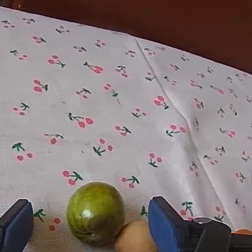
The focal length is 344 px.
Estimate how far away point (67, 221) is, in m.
0.16
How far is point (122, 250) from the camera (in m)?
0.16
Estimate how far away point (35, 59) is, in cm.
27.3
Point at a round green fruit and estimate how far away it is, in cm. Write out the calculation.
Location: (95, 213)
Opposite edges: (84, 242), (107, 183)
Apparent span = sqrt((107 - 84)^2 + (242 - 183)^2) = 63 px
Actual span ≈ 3.1 cm
Distance = focal length * actual span / apparent span = 344 * 3.1 / 63 = 16.9 cm
